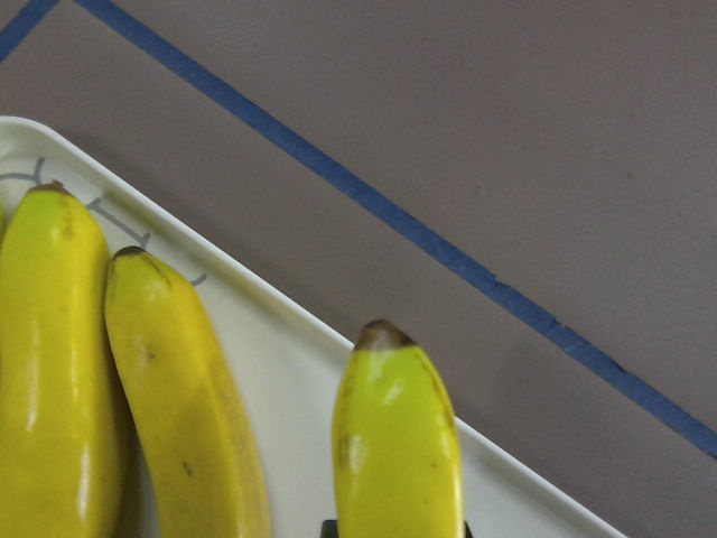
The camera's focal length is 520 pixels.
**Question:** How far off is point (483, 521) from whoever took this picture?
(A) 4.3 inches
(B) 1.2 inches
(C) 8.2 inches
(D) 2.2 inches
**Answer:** (C) 8.2 inches

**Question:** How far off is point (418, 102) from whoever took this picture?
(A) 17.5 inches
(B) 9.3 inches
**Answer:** (B) 9.3 inches

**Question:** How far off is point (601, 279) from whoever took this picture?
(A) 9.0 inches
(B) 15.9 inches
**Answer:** (A) 9.0 inches

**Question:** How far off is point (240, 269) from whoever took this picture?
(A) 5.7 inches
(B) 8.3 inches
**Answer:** (B) 8.3 inches

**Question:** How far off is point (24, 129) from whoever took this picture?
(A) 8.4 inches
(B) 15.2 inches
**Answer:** (A) 8.4 inches

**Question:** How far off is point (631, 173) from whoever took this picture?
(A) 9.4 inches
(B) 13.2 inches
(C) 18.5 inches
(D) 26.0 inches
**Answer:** (A) 9.4 inches

